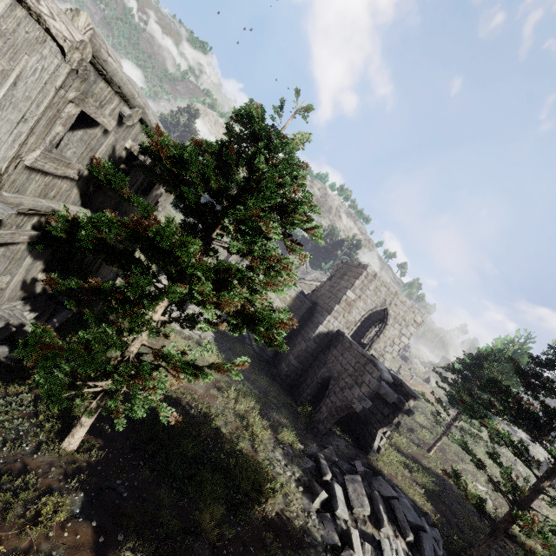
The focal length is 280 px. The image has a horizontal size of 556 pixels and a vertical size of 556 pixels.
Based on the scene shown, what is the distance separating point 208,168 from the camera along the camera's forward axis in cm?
580

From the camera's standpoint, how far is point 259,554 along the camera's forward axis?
694cm

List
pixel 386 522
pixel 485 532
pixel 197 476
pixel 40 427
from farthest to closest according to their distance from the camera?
pixel 485 532
pixel 386 522
pixel 197 476
pixel 40 427

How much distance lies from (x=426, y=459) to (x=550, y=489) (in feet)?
64.3

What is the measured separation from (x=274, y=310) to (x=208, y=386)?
9191 mm

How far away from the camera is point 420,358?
79.8 m

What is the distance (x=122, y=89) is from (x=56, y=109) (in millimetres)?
1408

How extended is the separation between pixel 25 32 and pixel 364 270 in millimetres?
17378

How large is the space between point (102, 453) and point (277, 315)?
626 centimetres

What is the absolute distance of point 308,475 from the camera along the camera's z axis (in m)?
10.7

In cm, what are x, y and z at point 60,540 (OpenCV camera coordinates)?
(-412, 497, 526)

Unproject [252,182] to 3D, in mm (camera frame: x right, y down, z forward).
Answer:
(-506, -1895, 5488)

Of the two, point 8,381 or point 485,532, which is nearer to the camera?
point 8,381

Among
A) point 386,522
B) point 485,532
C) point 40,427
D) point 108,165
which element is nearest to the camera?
point 108,165

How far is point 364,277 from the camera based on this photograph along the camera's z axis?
60.2 ft

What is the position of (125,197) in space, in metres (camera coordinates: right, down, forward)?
(-3.48, -1.83, 6.34)

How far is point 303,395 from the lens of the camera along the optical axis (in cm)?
1681

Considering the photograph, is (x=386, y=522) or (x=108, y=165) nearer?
(x=108, y=165)

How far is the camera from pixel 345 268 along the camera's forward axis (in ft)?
69.2

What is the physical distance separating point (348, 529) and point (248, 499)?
3235mm

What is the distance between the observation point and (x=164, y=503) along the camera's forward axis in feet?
23.1

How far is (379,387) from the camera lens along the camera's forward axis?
1312cm
